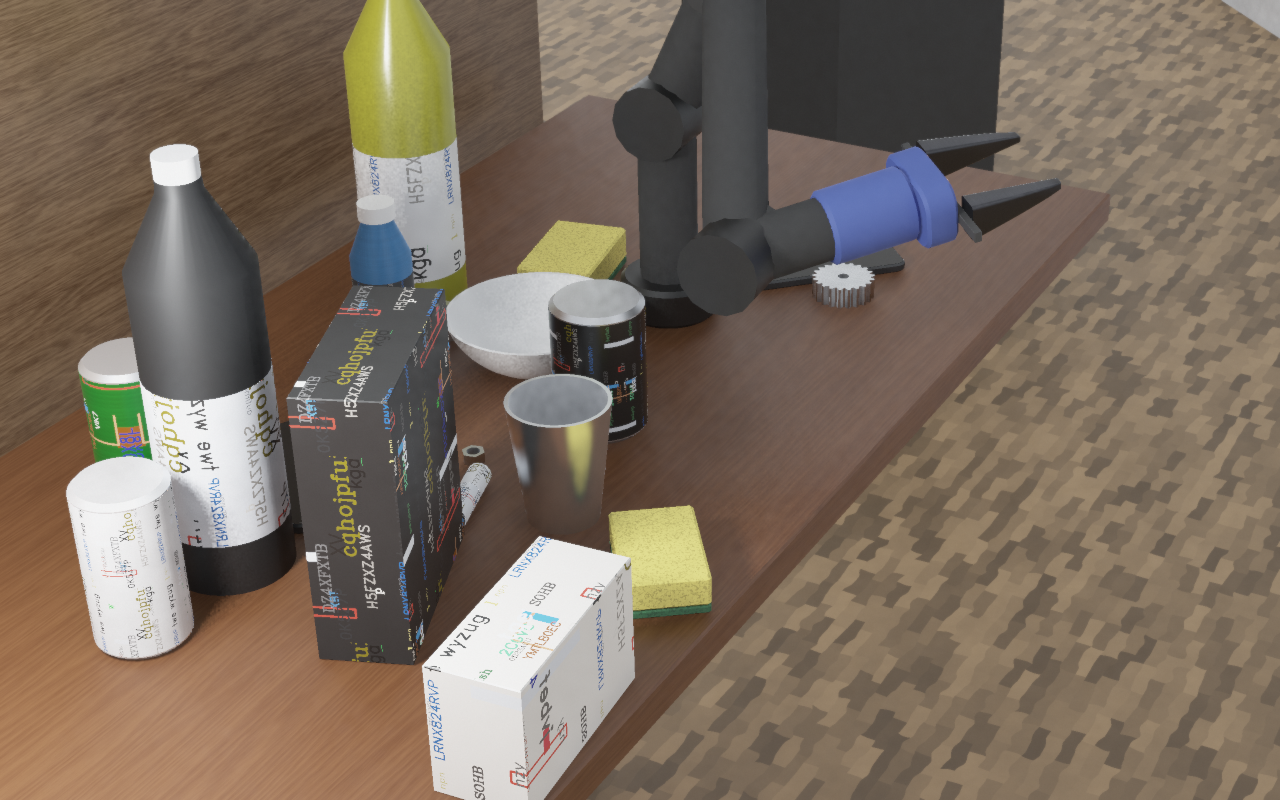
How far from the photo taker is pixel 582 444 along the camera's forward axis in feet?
4.639

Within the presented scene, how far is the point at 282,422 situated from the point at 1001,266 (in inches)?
26.03

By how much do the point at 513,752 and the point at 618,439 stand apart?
17.03 inches

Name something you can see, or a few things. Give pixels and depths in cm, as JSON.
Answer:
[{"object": "box", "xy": [530, 673], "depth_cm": 116.0}, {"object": "bottle", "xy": [209, 382], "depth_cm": 131.9}]

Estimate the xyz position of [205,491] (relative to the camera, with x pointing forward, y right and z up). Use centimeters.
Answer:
(135.8, -29.2, -6.1)

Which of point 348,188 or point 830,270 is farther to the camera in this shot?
point 348,188

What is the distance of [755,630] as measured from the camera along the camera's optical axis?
2.944 m

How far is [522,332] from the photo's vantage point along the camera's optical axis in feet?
5.648

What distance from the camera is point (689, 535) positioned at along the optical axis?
1.399 m

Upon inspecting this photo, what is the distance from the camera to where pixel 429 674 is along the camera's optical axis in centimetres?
117.0

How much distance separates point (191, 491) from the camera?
136.0cm

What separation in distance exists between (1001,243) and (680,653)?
0.691 m

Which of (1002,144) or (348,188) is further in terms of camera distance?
(348,188)

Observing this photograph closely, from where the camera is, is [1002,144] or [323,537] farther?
[1002,144]

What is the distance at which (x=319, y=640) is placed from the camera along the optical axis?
132.5 centimetres

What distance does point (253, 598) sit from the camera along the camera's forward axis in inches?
54.98

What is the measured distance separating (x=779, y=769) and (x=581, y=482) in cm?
133.1

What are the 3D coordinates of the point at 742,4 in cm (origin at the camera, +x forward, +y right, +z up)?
(155.0, 7.9, 30.3)
